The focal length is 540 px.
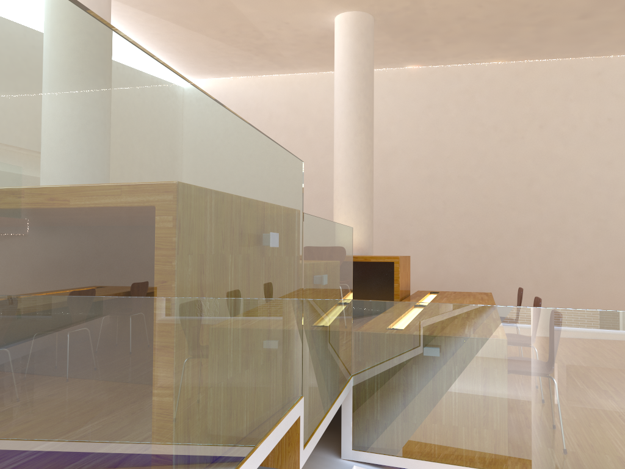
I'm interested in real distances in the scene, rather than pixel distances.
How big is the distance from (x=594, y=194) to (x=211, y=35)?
4965 millimetres

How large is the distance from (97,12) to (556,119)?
5.41 meters

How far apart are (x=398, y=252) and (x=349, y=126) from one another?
2.20m

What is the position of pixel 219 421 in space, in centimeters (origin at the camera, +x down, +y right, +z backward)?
(37, -18, -107)

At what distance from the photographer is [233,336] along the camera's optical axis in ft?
3.78

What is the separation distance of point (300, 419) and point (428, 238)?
18.5 ft

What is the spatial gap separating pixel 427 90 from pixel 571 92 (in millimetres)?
1745

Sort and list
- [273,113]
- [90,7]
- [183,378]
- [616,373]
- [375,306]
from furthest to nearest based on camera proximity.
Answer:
[273,113] > [90,7] > [375,306] > [616,373] > [183,378]

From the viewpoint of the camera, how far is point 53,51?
60 centimetres

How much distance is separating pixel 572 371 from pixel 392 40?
16.1 feet

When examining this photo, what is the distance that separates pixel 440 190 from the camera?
707 centimetres

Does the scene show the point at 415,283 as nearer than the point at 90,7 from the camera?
No

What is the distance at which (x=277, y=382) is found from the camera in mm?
1479

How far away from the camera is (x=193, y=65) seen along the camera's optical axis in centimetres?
751

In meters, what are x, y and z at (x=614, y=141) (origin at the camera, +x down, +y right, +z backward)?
(-1.11, 3.62, -6.49)

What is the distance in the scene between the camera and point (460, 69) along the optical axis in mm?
7039

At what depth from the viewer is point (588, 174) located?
6.56 m

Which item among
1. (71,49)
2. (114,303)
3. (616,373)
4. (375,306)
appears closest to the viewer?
(71,49)

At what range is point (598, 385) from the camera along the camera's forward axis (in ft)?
7.82

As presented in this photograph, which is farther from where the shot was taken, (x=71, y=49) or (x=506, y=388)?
(x=506, y=388)

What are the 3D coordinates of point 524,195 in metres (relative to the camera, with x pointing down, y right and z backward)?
(-0.49, 2.65, -6.76)

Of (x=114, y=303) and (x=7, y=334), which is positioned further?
(x=114, y=303)

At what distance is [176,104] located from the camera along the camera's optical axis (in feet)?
2.92
